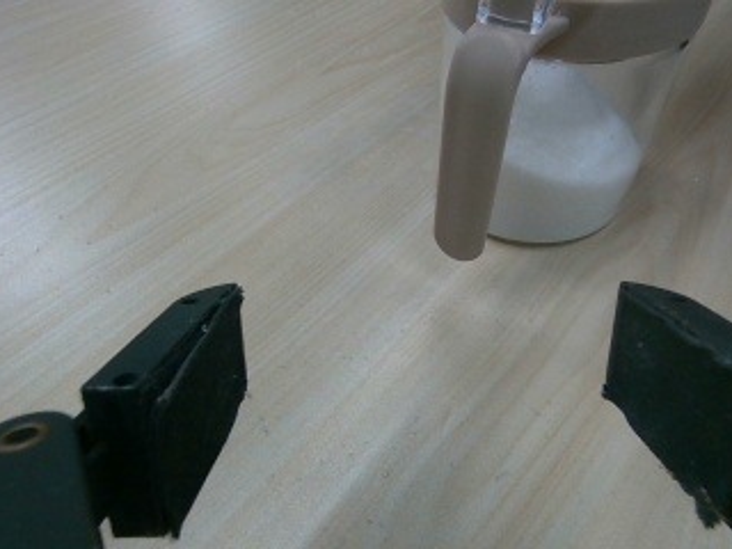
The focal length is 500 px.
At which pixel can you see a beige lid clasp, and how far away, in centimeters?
[470, 147], 13.1 centimeters

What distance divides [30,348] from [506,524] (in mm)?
168

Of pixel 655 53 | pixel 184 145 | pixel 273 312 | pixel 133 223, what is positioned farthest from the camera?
pixel 184 145

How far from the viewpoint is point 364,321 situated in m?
0.177

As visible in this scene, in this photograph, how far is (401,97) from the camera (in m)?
0.267

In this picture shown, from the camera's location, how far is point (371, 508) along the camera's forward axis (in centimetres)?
13.7

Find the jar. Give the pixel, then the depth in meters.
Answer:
[573, 126], 0.152 meters

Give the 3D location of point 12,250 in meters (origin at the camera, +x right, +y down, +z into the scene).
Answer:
(-0.146, -0.010, 0.211)

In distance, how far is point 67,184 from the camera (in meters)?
0.237

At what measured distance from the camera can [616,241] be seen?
0.190m

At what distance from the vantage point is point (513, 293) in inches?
7.05

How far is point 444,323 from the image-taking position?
17.4cm

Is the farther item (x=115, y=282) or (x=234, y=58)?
(x=234, y=58)

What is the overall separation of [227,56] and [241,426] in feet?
0.802

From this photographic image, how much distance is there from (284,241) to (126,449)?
0.468 ft

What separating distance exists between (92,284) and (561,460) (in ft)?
0.586

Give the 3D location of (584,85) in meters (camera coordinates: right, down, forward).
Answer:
(0.063, -0.055, 0.140)

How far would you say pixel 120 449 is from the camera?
67 mm

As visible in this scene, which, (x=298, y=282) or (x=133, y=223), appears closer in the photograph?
(x=298, y=282)
